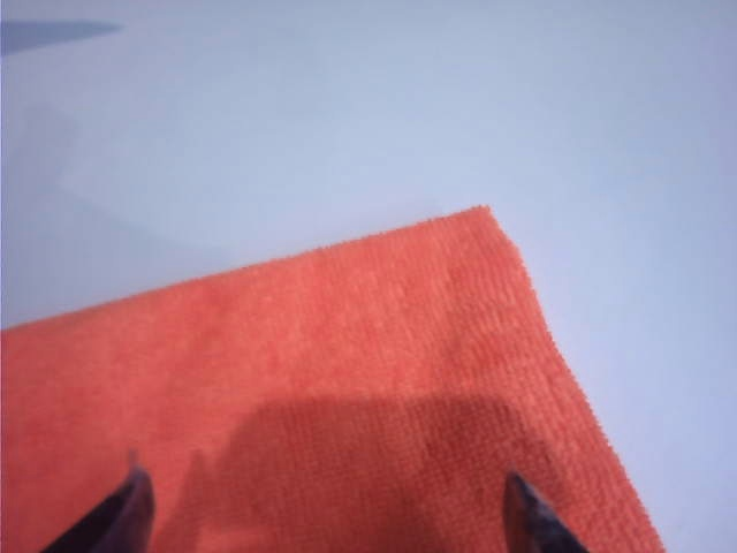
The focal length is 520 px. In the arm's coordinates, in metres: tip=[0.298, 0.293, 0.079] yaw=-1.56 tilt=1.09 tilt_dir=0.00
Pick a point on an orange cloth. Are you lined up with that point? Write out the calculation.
Orange cloth: pixel (334, 404)
Spot straight below the gripper: (335, 505)
Offset right in the image ≈ -0.002 m
Offset up in the image ≈ 0.024 m
Image right, in the arm's axes = (cos(yaw), sin(yaw)) = (cos(-1.56), sin(-1.56)) = (0.011, -1.000)
Image up, in the arm's axes = (-sin(yaw), cos(yaw)) = (1.000, 0.011)
Move = offset right × image right + offset up × image up = -0.002 × (0.011, -1.000) + 0.024 × (1.000, 0.011) = (0.024, 0.002) m
Goal = tip + move = (0.298, 0.293) + (0.024, 0.002) = (0.322, 0.295) m
Distance to move = √(0.024² + 0.002²) = 0.024 m
Lined up (within 0.02 m)? 0.024 ≥ 0.02, so no
